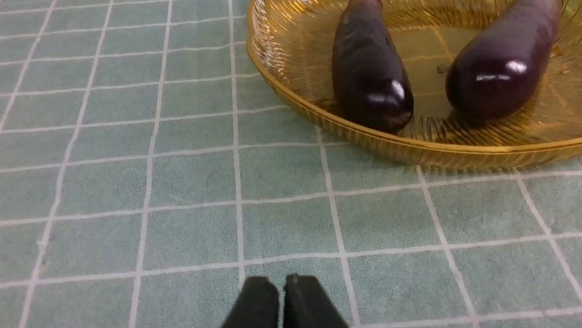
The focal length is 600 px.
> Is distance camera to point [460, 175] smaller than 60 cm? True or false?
True
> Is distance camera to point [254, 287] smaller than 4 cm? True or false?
False
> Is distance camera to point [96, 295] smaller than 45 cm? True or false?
True
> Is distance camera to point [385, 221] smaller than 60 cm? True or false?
True
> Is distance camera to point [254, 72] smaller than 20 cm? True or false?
False
